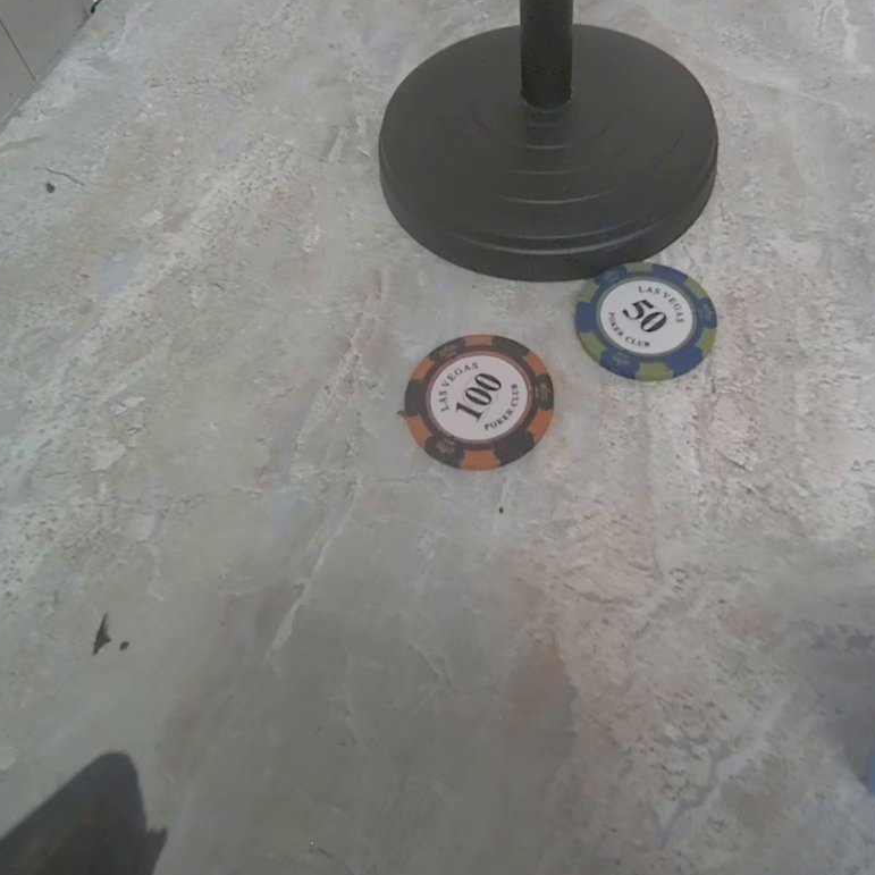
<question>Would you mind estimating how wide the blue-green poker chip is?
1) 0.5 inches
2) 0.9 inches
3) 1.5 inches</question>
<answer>3</answer>
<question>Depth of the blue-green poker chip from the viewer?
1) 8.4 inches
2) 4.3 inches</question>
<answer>1</answer>
